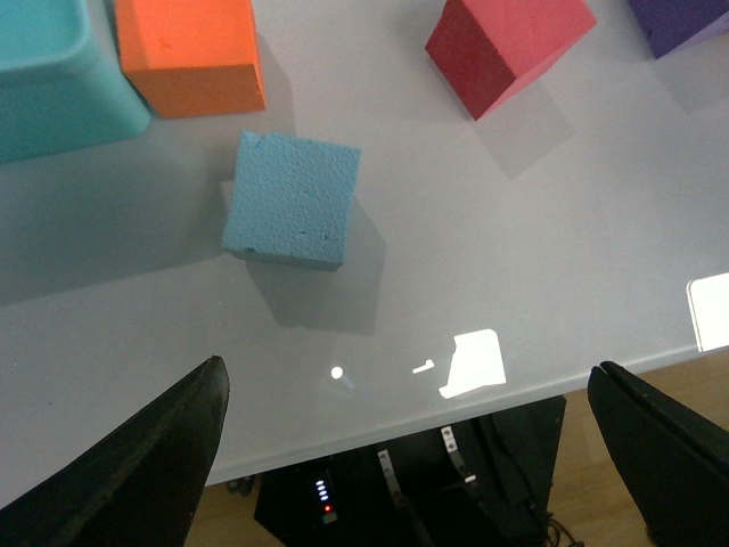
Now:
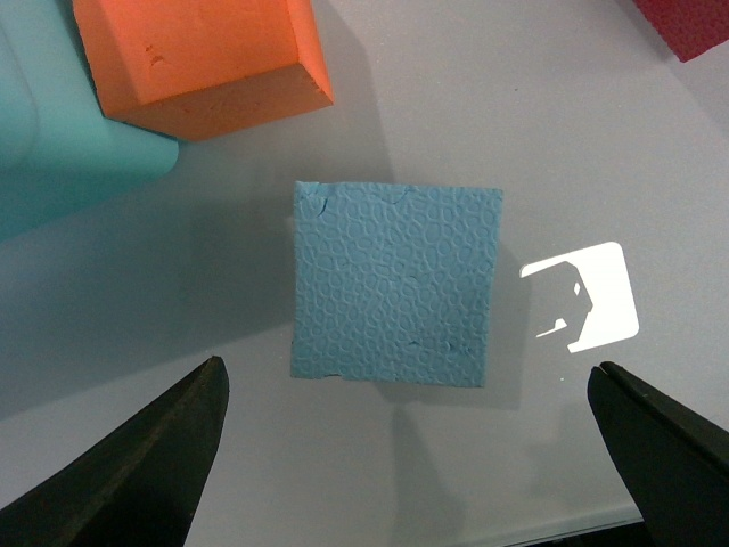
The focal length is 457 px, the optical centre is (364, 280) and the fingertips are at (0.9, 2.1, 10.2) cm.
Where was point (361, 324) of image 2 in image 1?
[271, 217]
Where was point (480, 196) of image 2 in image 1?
[348, 150]
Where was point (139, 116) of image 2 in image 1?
[142, 79]
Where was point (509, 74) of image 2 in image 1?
[379, 112]
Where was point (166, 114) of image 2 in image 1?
[159, 83]
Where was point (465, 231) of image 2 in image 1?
[338, 169]
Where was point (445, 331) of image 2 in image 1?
[323, 226]
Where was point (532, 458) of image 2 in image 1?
[382, 372]
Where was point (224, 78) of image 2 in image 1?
[206, 63]
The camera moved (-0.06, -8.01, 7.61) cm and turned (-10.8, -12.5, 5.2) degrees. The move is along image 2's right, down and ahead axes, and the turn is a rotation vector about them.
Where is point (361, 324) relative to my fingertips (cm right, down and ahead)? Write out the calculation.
In image 1: (271, 217)
Lens distortion: small
Corrected for the turn = (271, 217) rotated by (10.8, 12.5, -5.2) degrees = (361, 133)
Parallax in y = 133 - 324 = -191 px
Pixels from centre = 133 - 280 = -147 px
Depth = (focal length * move down - pixels from centre * move ahead) / parallax = (457 * (-8.01) - (-147) * 7.61) / (-191) = (-3660.57 - (-1118.67)) / (-191) = -2541.9 / (-191) = 13.3 cm
Right of the camera = (x - centre x) * depth / focal length = (361 - 364) * 13.3 / 457 = -0.1 cm
Down from the camera = (y - centre y) * depth / focal length = (324 - 280) * 13.3 / 457 = 1.3 cm
Offset = (right, down, depth) - fingertips = (-0.1, 1.3, 13.3) - (0.9, 2.1, 10.2) = (-1.0, -0.8, 3.1) cm
Between the fingers? no
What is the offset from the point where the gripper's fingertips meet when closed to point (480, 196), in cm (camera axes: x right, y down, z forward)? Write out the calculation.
In image 1: (348, 150)
Lens distortion: small
Corrected for the turn = (348, 150) rotated by (10.8, 12.5, -5.2) degrees = (434, 45)
Parallax in y = 45 - 196 = -151 px
Pixels from centre = 45 - 280 = -235 px
Depth = (focal length * move down - pixels from centre * move ahead) / parallax = (457 * (-8.01) - (-235) * 7.61) / (-151) = (-3660.57 - (-1788.35)) / (-151) = -1872.22 / (-151) = 12.4 cm
Right of the camera = (x - centre x) * depth / focal length = (480 - 364) * 12.4 / 457 = 3.1 cm
Down from the camera = (y - centre y) * depth / focal length = (196 - 280) * 12.4 / 457 = -2.3 cm
Offset = (right, down, depth) - fingertips = (3.1, -2.3, 12.4) - (0.9, 2.1, 10.2) = (2.2, -4.4, 2.2) cm
Between the fingers? no
